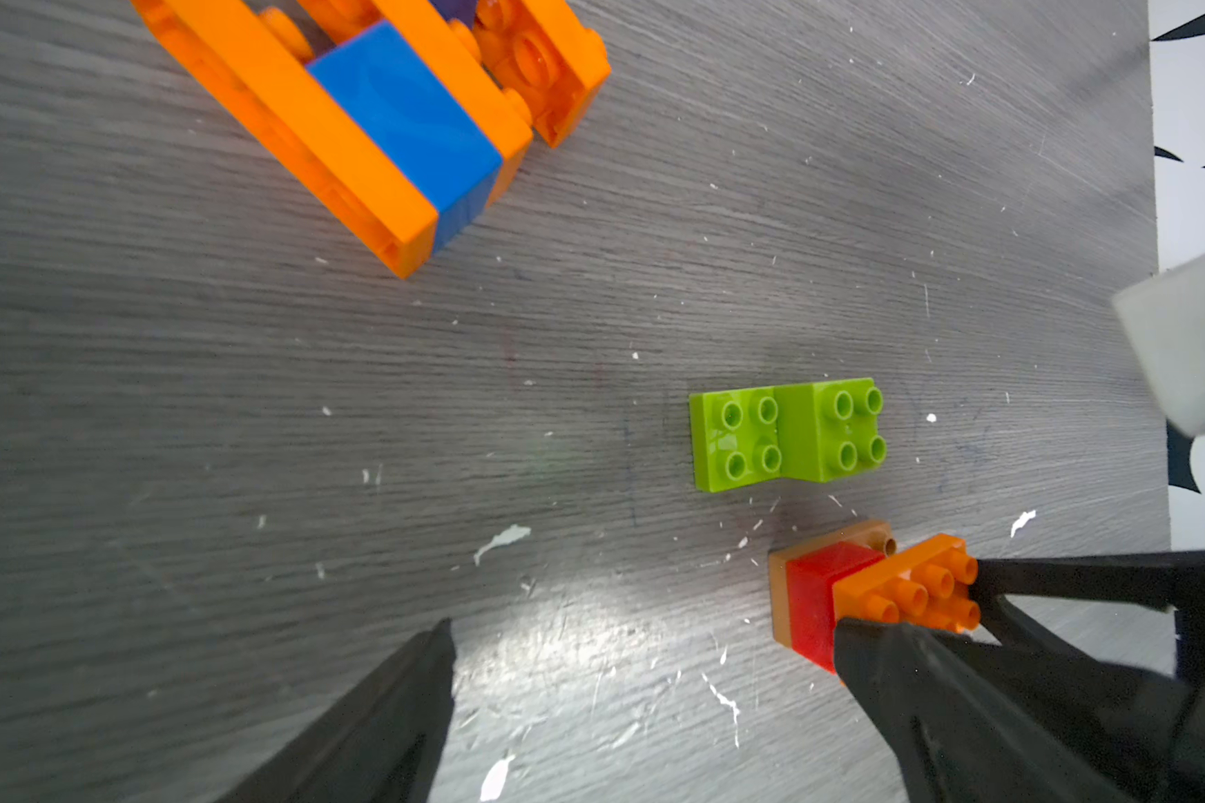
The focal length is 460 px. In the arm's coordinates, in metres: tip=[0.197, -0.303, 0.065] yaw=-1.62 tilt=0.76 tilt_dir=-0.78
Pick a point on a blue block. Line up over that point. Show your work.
Blue block: at (408, 119)
Where the gripper would land: (565, 589)
Error right in the picture ≈ -0.046 m
Error up in the picture ≈ 0.104 m
Picture right, in the arm's axes = (cos(yaw), sin(yaw)) = (cos(-1.62), sin(-1.62)) = (-0.049, -0.999)
Picture up, in the arm's axes = (-sin(yaw), cos(yaw)) = (0.999, -0.049)
Move = error right × picture right + error up × picture up = -0.046 × (-0.049, -0.999) + 0.104 × (0.999, -0.049) = (0.106, 0.041) m
Goal = tip + move = (0.197, -0.303) + (0.106, 0.041) = (0.303, -0.262) m
Distance to move = √(0.106² + 0.041²) = 0.114 m
Lined up before moving (within 0.02 m)? 0.114 ≥ 0.02, so no
